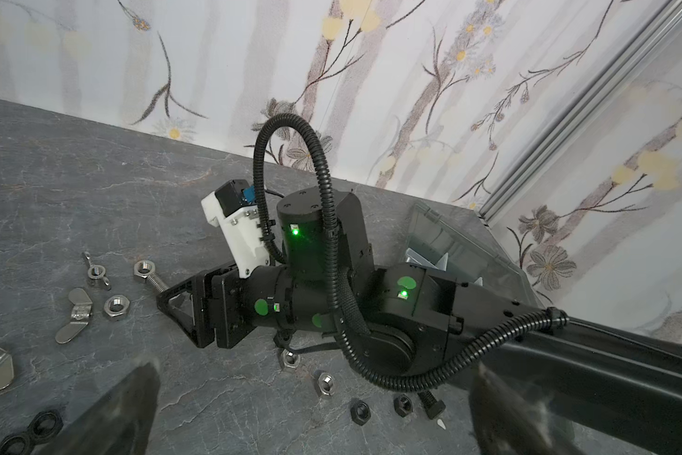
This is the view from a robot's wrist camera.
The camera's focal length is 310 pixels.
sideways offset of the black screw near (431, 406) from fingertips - right 6.2 inches
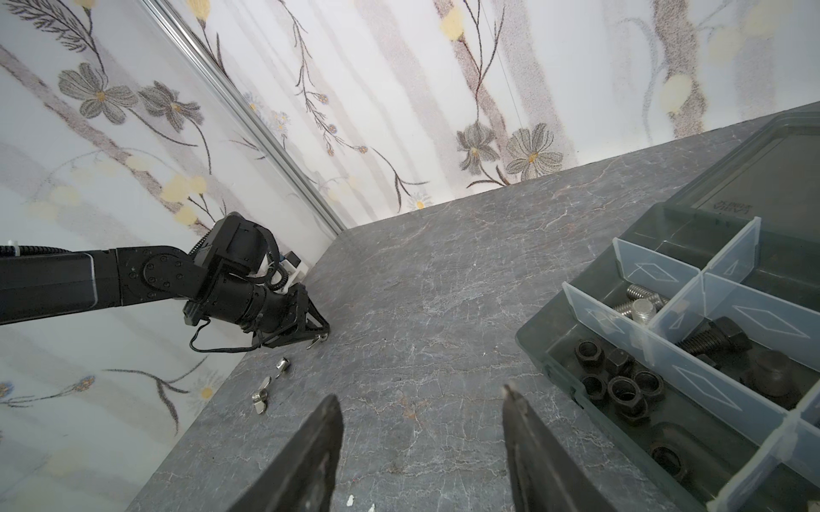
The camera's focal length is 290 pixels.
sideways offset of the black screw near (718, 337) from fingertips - right 8.7 inches
